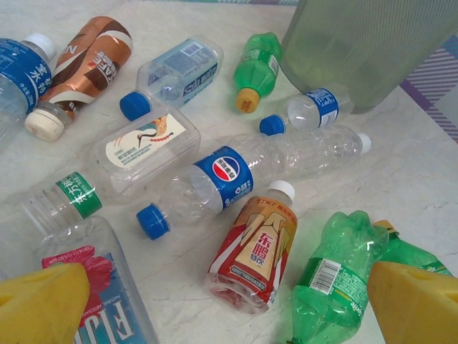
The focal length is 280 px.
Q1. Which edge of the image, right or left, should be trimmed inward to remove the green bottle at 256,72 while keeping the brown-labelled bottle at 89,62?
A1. right

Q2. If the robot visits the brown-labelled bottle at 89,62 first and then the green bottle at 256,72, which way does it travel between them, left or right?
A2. right

